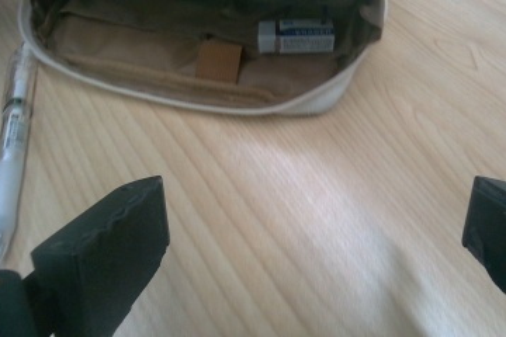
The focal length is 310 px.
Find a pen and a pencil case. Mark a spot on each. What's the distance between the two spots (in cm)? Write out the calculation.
Pen: at (17, 98), depth ≈ 17.6 cm
Pencil case: at (191, 54), depth ≈ 18.7 cm
Gap across the image ≈ 10.2 cm
Depth gap = 18.7 - 17.6 = 1.1 cm
Straight-line distance = √(gap across the image² + depth gap²) = √(10.2² + 1.1²) = 10.3 cm
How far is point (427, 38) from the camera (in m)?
0.189
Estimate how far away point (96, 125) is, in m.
0.173
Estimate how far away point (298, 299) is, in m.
0.125
